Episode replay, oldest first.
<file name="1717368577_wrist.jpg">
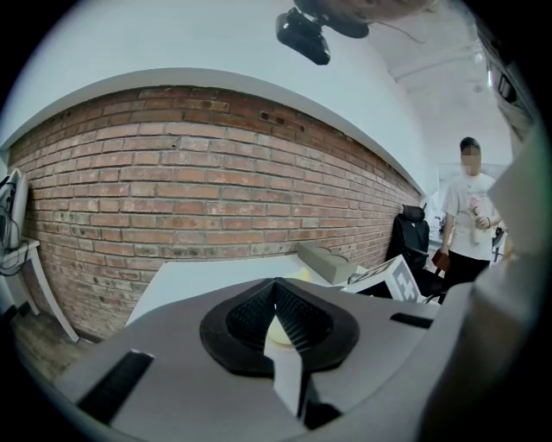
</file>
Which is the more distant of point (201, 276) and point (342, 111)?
It would be point (342, 111).
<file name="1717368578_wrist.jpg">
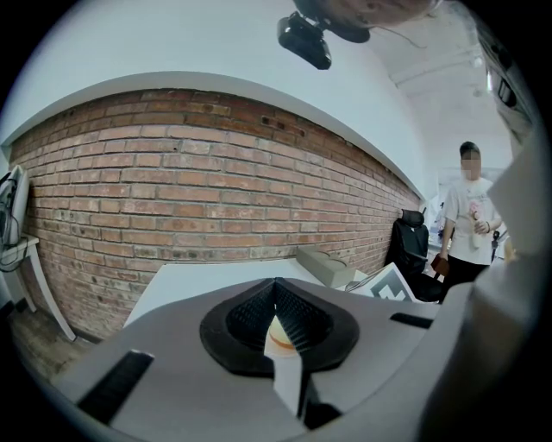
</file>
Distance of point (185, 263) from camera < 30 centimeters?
no
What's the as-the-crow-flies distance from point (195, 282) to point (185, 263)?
The distance is about 13.8 centimeters.
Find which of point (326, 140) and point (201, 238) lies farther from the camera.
Point (326, 140) is more distant.
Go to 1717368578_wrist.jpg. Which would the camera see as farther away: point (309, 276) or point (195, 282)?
Point (309, 276) is the more distant one.
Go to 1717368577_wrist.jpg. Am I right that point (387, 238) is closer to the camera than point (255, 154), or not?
no
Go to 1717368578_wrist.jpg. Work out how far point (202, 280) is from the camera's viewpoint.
Point (202, 280) sits about 35.7 centimeters away.
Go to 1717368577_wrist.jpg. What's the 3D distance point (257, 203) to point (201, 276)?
It comes to 33.2 centimeters.
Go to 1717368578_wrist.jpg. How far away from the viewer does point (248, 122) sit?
Close to 44.8 centimeters.
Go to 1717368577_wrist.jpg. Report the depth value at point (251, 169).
Roughly 48.1 centimeters.
